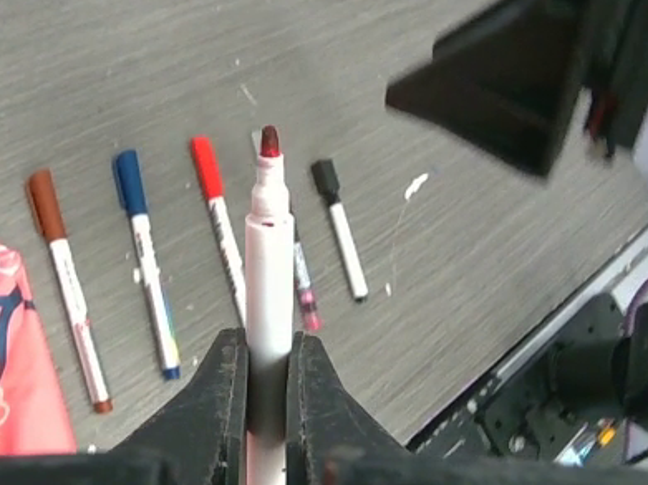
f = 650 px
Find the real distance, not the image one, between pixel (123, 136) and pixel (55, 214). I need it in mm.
Approximately 71 mm

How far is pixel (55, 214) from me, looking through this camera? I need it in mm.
Approximately 356 mm

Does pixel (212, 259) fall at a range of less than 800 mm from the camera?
Yes

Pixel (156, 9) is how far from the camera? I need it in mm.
Approximately 435 mm

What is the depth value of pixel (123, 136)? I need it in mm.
Approximately 399 mm

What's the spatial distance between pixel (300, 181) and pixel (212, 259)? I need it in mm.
Approximately 92 mm

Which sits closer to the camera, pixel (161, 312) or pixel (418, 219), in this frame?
Pixel (161, 312)

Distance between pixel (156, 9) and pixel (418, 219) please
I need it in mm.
Approximately 243 mm

